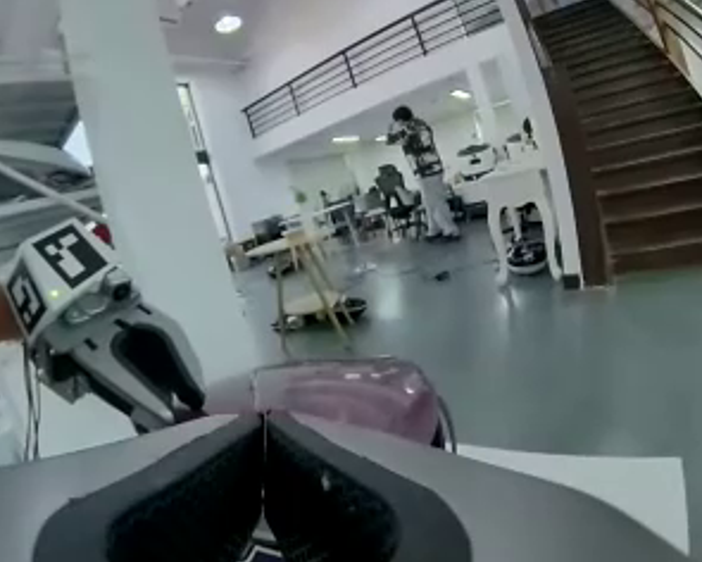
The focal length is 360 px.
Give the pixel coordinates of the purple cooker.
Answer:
[331,398]

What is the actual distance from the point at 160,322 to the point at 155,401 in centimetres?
8.3

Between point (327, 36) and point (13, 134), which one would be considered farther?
point (327, 36)

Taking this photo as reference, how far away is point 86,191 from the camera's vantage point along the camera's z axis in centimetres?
89.1

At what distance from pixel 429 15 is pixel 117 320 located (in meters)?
7.042

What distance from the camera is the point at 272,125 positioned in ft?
23.331

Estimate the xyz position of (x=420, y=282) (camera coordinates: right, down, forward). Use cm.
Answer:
(59.7, 1.3, 316.9)

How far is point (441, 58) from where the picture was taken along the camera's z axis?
5.328 metres

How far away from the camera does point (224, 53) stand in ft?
21.186

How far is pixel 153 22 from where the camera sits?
32.01 inches

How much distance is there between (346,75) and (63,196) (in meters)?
6.503

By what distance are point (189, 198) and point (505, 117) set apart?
6.011 m

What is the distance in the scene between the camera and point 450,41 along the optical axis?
5169mm

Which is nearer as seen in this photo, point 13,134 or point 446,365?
point 13,134

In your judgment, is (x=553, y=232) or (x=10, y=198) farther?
(x=553, y=232)

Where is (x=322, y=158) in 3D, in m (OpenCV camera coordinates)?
(-0.528, -2.508, 7.097)

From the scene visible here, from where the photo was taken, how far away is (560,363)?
5.044ft

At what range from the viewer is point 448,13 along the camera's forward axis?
523.7cm
